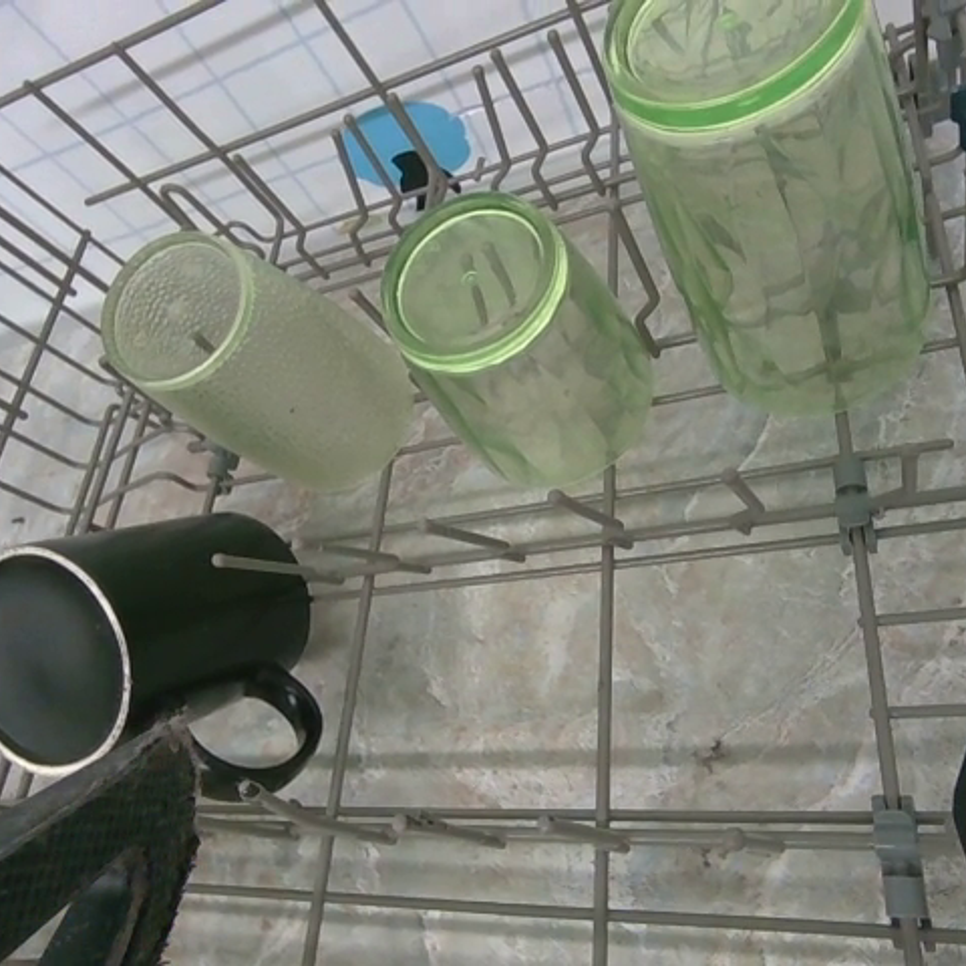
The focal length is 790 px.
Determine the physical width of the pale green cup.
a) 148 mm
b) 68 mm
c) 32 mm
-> b)
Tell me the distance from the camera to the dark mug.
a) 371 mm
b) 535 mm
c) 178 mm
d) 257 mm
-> d)
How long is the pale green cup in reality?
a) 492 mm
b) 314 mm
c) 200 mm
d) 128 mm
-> d)
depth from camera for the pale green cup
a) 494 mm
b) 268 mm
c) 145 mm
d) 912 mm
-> b)
